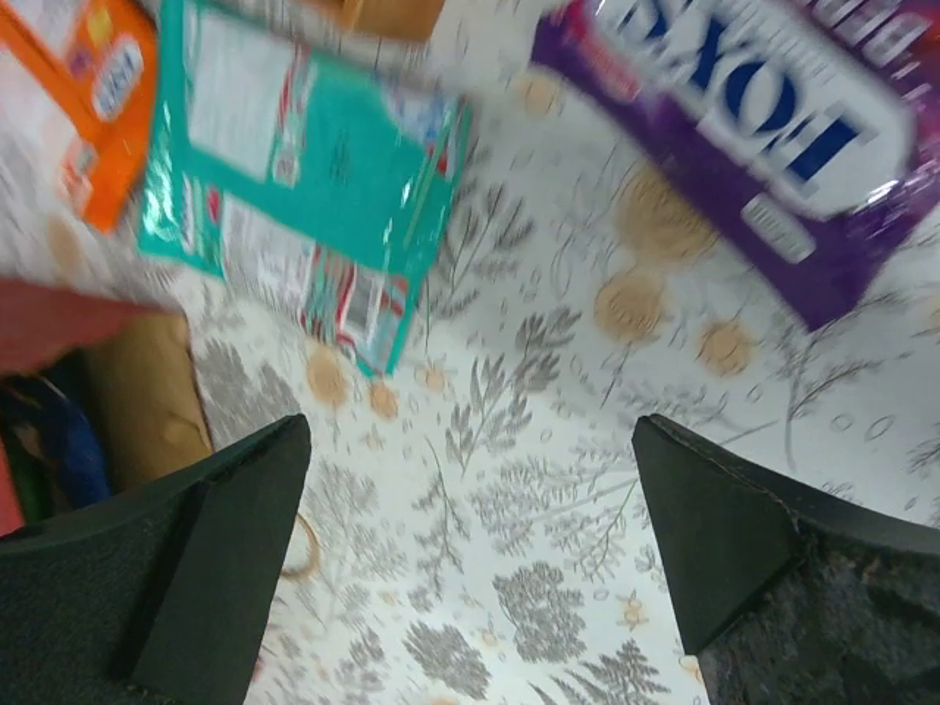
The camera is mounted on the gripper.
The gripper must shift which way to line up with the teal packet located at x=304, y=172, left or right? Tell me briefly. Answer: From what I can see, left.
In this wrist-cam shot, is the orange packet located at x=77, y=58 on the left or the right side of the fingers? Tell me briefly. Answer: My answer: left.
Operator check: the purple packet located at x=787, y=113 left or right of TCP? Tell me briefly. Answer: That's right.
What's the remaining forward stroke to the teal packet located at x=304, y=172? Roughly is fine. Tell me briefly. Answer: About 6 in along the axis.
